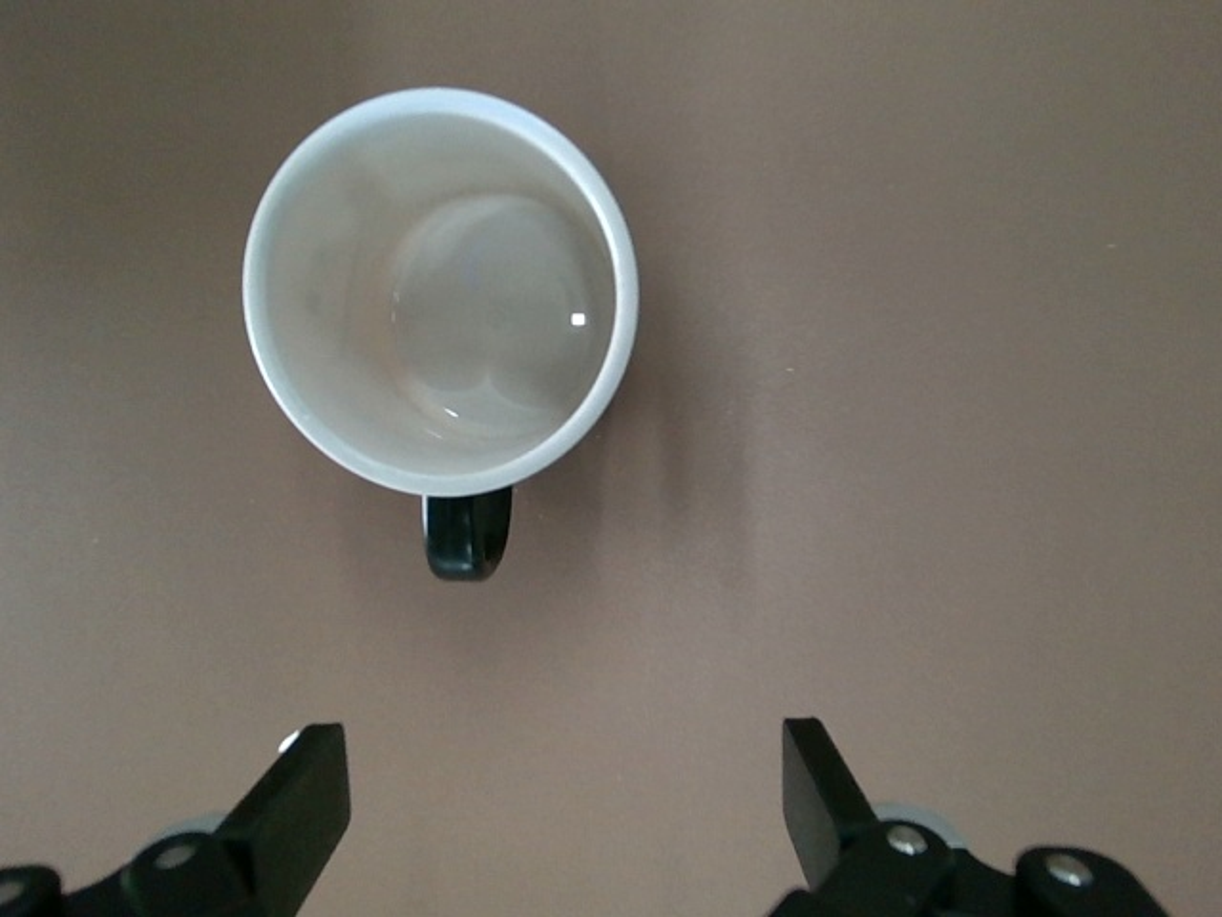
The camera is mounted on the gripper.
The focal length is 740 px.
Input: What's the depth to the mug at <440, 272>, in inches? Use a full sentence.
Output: The mug at <440, 272> sits 10.2 inches from the camera.
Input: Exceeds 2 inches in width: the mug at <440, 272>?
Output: yes
